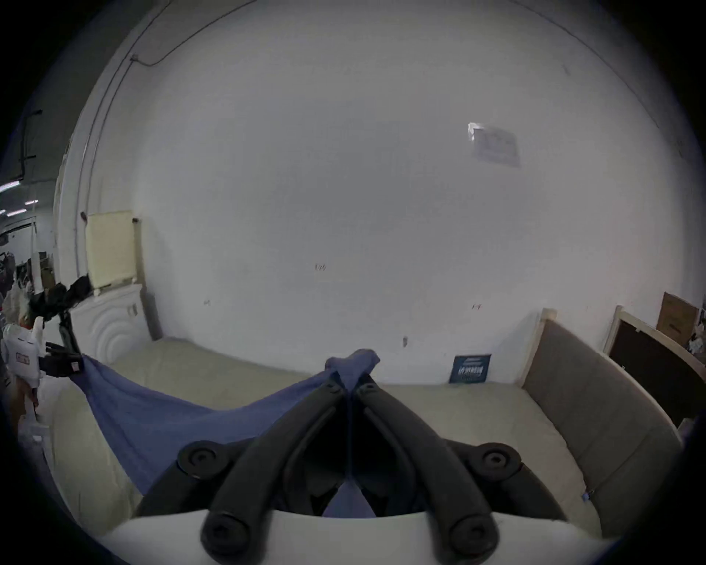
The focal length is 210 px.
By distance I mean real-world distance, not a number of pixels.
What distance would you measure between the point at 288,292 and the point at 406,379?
2.017 ft

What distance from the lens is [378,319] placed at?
0.78 m

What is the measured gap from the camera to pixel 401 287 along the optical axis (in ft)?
2.44

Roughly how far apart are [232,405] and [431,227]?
963 millimetres

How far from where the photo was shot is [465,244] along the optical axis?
2.214 feet

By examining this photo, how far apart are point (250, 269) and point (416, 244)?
668mm

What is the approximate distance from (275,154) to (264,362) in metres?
0.92

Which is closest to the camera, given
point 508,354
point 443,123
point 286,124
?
point 443,123

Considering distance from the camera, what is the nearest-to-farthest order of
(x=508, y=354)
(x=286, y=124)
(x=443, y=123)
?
(x=443, y=123) < (x=286, y=124) < (x=508, y=354)

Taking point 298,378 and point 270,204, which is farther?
point 298,378

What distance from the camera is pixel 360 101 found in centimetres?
59.7

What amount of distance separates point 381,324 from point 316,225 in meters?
0.44

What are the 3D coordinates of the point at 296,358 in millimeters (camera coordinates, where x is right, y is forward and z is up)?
(-253, 870, -337)

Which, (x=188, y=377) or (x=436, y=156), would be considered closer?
(x=436, y=156)

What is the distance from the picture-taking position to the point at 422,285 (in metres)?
0.73

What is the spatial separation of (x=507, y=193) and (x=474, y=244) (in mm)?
254

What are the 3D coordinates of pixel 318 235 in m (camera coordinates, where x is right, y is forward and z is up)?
(-0.124, 0.742, 0.171)

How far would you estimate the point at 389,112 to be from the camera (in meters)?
0.60

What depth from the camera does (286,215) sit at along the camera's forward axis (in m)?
0.74

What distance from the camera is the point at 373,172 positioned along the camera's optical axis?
2.180 ft

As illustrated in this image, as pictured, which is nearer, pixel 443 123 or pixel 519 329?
pixel 443 123

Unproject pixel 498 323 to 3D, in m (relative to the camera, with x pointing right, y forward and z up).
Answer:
(0.592, 0.713, -0.167)

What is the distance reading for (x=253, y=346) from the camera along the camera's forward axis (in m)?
0.90
